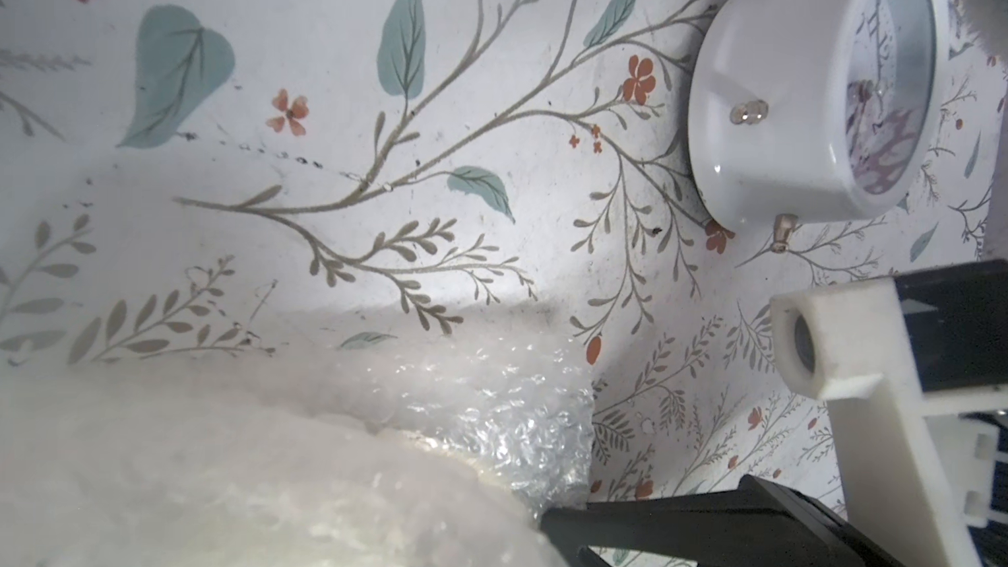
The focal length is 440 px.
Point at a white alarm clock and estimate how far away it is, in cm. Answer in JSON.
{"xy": [819, 70], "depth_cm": 13.8}
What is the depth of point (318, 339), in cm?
13.4
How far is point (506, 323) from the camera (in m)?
0.16
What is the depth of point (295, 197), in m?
0.12
